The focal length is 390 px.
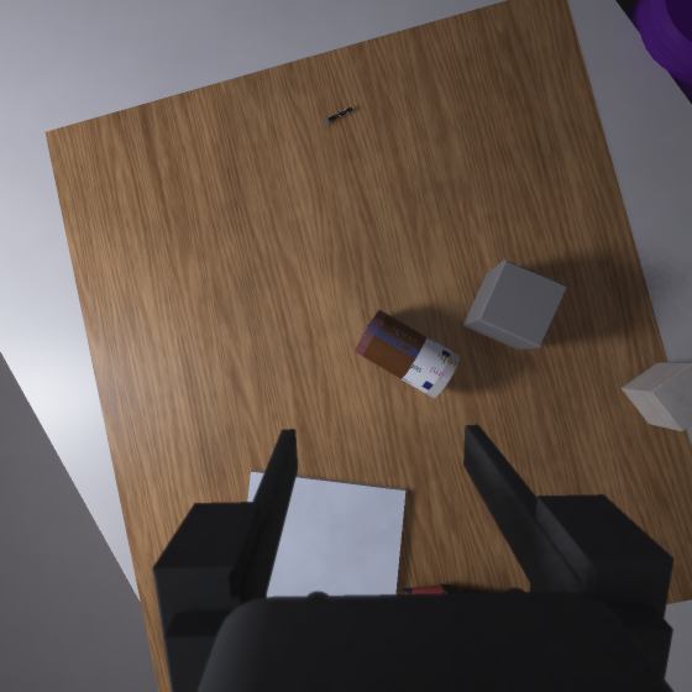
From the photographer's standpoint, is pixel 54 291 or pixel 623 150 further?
pixel 54 291

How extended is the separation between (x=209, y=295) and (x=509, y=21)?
0.294 meters

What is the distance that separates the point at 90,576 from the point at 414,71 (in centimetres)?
152.6

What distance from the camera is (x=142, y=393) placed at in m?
0.290

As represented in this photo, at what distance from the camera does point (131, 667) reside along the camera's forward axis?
117.7cm

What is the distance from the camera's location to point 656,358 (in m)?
0.267

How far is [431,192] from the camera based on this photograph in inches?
11.06

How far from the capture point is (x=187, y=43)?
11.73 inches

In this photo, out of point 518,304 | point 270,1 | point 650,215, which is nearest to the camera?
point 518,304

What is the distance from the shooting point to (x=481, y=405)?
273mm

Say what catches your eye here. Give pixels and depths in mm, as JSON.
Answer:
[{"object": "cube", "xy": [664, 394], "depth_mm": 238}, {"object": "bolt", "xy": [337, 115], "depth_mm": 284}, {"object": "battery", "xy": [407, 354], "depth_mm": 245}, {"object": "block", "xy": [515, 305], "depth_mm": 235}, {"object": "tile", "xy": [337, 538], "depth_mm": 272}]

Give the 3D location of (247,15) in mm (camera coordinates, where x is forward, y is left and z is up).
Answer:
(295, 74, 249)

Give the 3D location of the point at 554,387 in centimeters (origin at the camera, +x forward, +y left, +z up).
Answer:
(27.1, -14.4, -2.9)

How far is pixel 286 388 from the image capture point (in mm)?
283

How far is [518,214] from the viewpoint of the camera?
10.88 inches

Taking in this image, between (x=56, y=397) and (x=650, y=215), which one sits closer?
(x=650, y=215)

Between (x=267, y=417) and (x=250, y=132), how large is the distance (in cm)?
21.1
